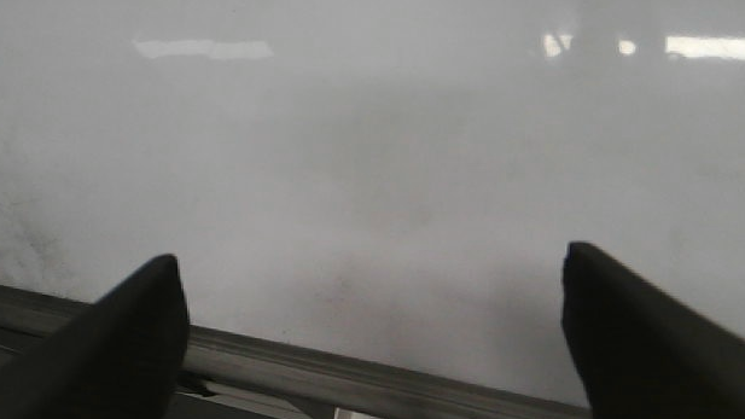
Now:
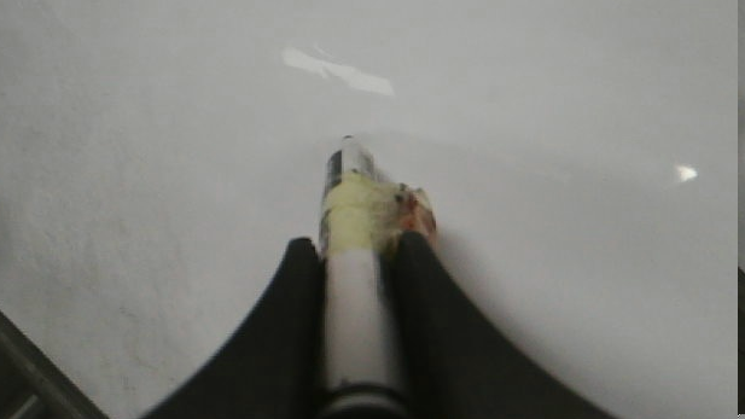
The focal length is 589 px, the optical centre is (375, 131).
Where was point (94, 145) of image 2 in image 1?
out of view
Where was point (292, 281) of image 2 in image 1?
on the gripper
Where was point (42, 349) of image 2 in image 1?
out of view
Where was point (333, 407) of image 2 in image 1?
on the gripper
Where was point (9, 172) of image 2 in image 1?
out of view
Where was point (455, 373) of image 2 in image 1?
on the gripper
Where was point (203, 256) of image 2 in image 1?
out of view
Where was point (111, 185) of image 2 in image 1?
out of view
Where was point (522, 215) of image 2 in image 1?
out of view
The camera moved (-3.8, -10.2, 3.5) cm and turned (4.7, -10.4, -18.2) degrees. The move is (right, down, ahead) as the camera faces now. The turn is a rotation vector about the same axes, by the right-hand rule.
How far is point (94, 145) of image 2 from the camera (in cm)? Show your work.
Match in image 1: out of view, so can't triangulate
Estimated depth ≈ 31.3 cm
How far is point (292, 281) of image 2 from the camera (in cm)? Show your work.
Match in image 1: it moves with the camera, so can't triangulate
Estimated depth ≈ 9.9 cm
